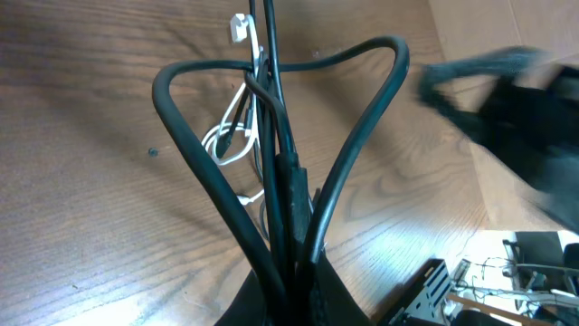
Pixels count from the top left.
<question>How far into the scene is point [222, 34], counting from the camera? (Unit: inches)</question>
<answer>Point [222, 34] sits about 14.2 inches away.</answer>
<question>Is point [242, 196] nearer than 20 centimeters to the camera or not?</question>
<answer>no</answer>
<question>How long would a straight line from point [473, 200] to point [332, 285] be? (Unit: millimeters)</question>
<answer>It's about 861 millimeters.</answer>
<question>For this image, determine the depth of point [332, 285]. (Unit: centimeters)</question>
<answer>I'd estimate 7.0 centimeters.</answer>
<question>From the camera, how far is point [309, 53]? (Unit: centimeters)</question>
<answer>Roughly 45.8 centimeters from the viewpoint.</answer>
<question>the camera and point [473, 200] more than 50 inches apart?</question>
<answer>no</answer>
